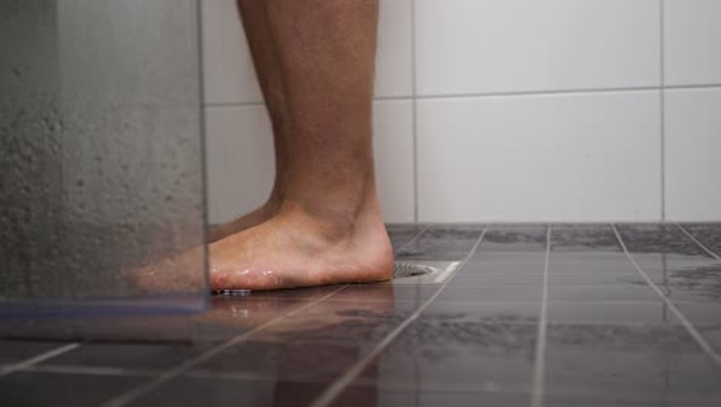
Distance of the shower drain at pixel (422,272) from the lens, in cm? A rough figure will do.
Depth: 121 centimeters.
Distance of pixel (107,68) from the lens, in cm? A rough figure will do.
Depth: 91 centimeters.
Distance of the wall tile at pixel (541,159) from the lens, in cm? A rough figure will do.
Depth: 171 centimeters.
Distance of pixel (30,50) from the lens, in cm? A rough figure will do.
Depth: 95 centimeters.
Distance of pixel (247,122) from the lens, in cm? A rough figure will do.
Depth: 181 centimeters.
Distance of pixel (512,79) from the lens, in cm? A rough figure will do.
Depth: 172 centimeters.
